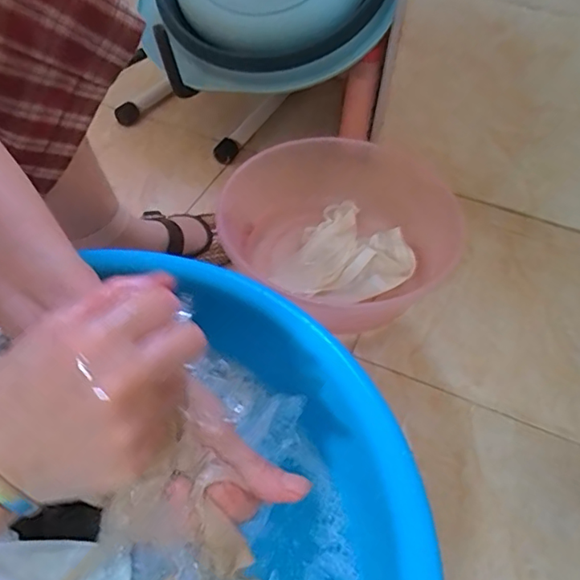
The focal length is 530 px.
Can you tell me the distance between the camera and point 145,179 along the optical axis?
80.0 cm

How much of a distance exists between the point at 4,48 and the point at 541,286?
66.2 cm

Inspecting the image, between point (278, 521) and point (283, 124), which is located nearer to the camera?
point (278, 521)

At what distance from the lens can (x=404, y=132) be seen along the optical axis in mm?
753

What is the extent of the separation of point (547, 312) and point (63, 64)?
611 mm

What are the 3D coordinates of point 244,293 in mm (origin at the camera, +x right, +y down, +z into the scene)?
(-39, 3, 461)

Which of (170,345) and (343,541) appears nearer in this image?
(170,345)

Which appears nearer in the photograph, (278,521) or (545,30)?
(278,521)

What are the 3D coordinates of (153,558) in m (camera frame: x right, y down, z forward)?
(-0.100, 0.198, 0.400)

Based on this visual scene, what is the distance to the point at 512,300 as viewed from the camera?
69.5cm

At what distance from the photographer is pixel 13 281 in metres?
0.29

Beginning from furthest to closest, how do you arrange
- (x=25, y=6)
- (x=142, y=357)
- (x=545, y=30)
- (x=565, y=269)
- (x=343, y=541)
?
(x=565, y=269)
(x=545, y=30)
(x=343, y=541)
(x=25, y=6)
(x=142, y=357)

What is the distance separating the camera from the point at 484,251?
750mm

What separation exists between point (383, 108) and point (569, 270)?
352 millimetres

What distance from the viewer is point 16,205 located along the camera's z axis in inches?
11.81

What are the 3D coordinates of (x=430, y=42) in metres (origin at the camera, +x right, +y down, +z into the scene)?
(0.179, -0.316, 0.658)

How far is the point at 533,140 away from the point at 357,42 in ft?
0.88

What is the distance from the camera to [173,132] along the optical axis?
2.939 feet

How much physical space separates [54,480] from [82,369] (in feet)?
0.17

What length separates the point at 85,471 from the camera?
0.23 m

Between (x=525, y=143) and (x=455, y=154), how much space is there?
9.3 centimetres

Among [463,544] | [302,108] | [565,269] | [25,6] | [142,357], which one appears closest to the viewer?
[142,357]

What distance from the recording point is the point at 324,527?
0.42m
